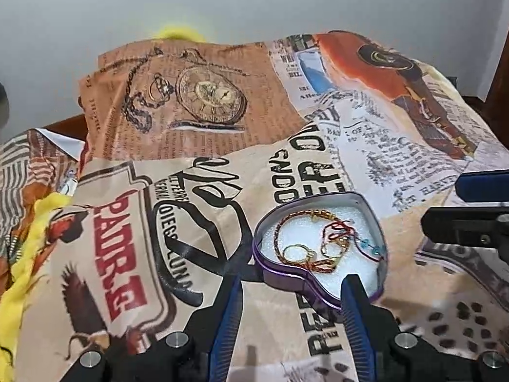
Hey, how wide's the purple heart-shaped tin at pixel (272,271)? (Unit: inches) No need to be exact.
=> Approx. 4 in.
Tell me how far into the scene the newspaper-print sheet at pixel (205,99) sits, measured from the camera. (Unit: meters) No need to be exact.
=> Approx. 0.46 m.
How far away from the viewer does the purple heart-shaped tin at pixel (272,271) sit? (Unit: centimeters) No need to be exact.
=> Approx. 21 cm.
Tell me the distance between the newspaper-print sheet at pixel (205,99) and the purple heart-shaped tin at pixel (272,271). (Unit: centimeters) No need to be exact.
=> Approx. 36 cm.
